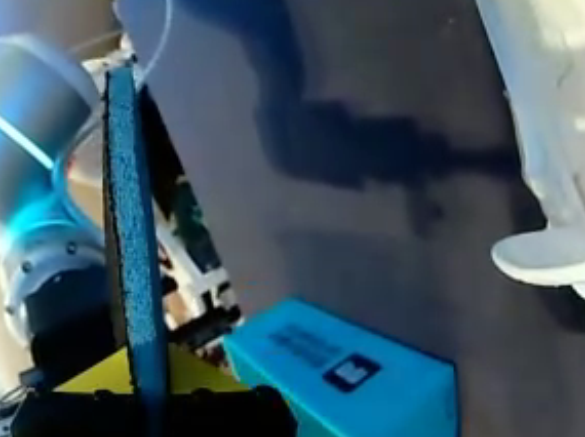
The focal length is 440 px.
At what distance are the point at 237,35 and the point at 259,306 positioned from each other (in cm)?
57.3

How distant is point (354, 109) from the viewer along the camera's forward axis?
416 millimetres

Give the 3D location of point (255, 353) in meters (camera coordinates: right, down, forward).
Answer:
(-0.045, 0.194, 0.605)

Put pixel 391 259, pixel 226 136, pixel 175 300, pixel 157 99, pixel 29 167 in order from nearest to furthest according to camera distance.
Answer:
pixel 29 167, pixel 391 259, pixel 226 136, pixel 157 99, pixel 175 300

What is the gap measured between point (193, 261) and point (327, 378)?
1348mm

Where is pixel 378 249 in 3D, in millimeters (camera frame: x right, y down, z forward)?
(99, 35, 485)

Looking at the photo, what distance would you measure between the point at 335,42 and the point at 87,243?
28.4cm

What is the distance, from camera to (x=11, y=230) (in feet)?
0.95

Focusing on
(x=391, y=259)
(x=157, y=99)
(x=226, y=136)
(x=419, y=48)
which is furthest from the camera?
(x=157, y=99)

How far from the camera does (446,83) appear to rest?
1.026 ft

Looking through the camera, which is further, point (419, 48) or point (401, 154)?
point (401, 154)

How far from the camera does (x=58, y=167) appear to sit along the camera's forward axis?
1.022 feet

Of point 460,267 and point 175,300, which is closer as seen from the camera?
point 460,267

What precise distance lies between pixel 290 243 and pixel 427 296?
0.886 feet

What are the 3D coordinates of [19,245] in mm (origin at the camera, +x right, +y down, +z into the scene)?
(-203, 24, 281)

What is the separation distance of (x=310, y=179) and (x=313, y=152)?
0.04 metres

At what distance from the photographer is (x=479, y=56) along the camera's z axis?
0.28m

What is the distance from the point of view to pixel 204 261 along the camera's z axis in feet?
5.81

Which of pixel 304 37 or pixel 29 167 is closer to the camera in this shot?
pixel 29 167

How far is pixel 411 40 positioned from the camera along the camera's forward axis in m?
0.32

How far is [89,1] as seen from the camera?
169.8 centimetres

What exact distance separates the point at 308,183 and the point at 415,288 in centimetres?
18.9

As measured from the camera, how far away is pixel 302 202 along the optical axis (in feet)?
1.90
